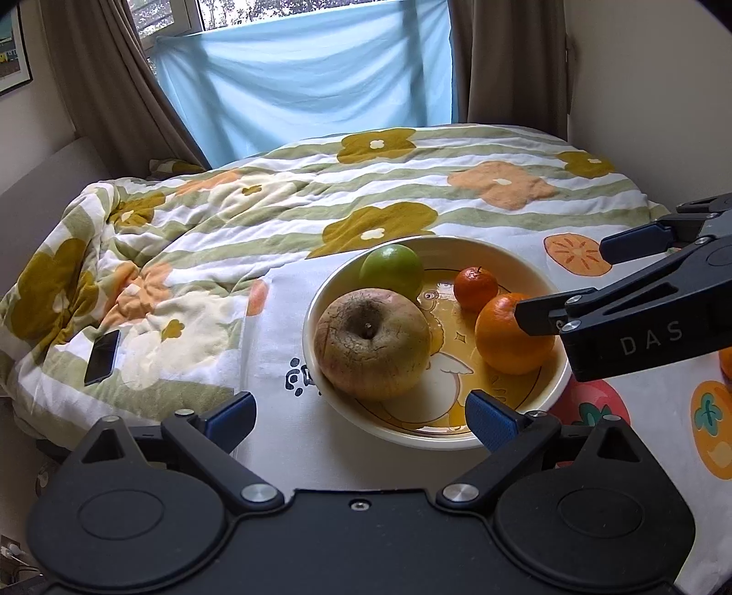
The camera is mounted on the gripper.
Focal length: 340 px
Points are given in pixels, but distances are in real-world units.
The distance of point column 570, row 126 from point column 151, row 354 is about 170.3 cm.
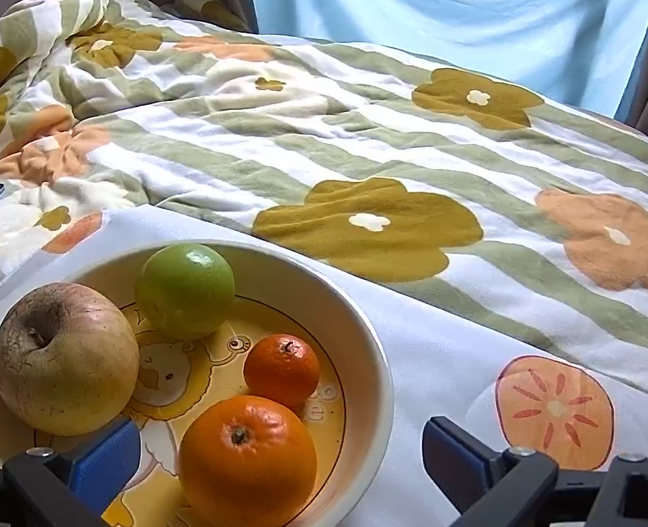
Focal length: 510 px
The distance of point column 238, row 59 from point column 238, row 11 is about 58.3 cm.
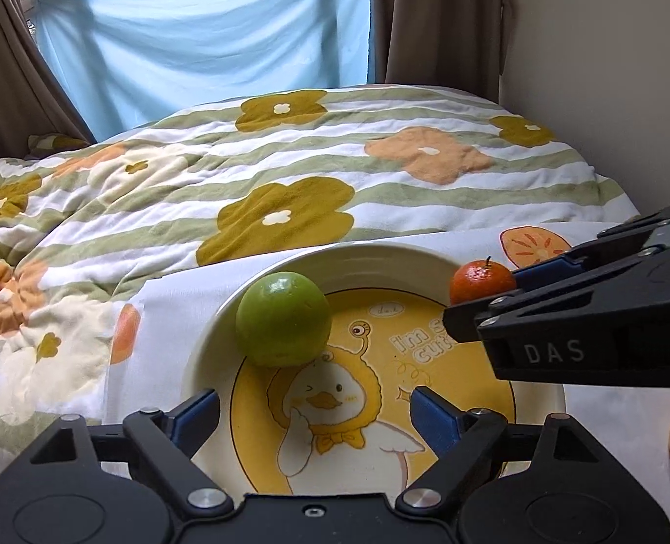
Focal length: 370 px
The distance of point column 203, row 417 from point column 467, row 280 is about 13.2 cm.
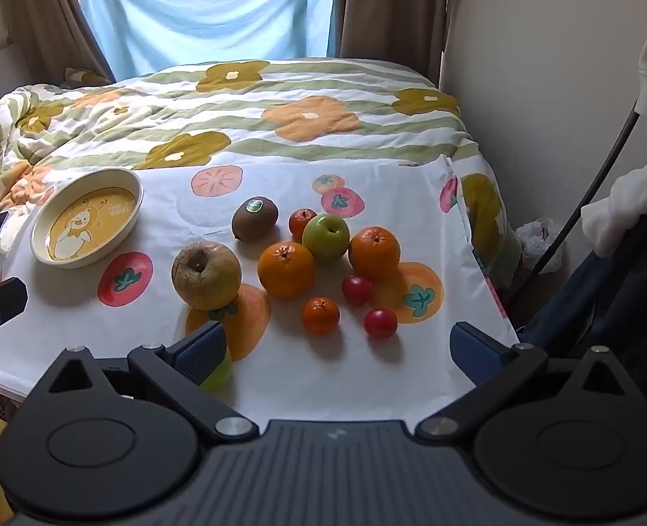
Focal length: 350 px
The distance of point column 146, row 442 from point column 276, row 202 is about 43.3 cm.
